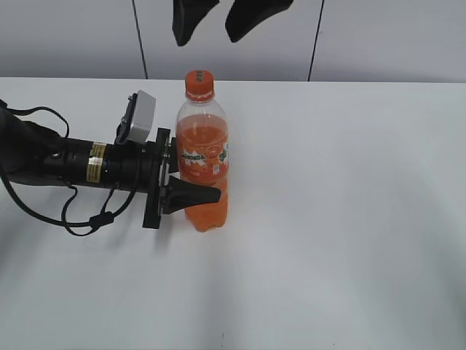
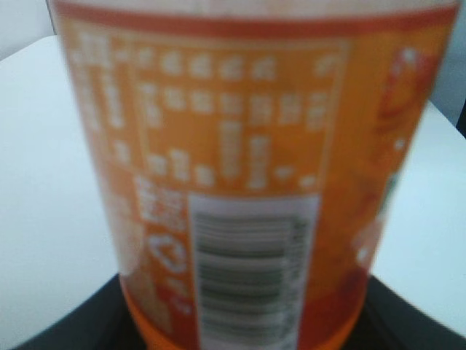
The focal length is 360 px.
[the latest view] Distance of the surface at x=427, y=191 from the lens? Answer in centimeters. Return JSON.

{"result_cm": 26.4}

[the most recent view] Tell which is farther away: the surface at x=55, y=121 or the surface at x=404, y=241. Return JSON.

{"result": "surface at x=55, y=121"}

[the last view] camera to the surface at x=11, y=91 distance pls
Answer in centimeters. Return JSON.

{"result_cm": 40.0}

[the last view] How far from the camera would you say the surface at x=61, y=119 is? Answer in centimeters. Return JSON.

{"result_cm": 35.0}

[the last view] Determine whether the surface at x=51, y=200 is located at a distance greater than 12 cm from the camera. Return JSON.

{"result": true}

